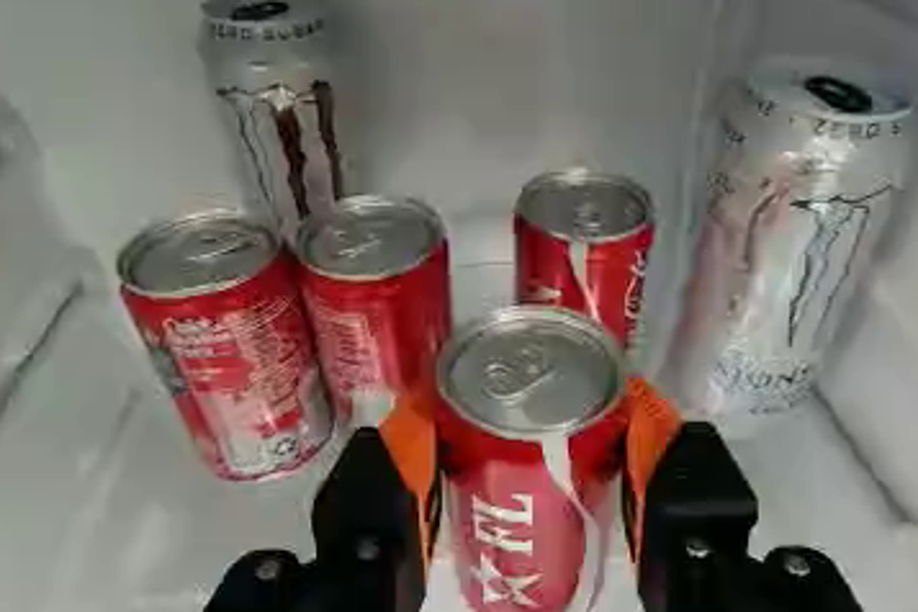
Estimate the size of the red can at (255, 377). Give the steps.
Physical size ≈ 10.6 cm
Edge pixels: (179, 219), (298, 467)
Apparent size = √((298 − 179)² + (467 − 219)²) = 275 px
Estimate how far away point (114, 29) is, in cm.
29.6
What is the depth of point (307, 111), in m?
0.268
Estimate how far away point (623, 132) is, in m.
0.369
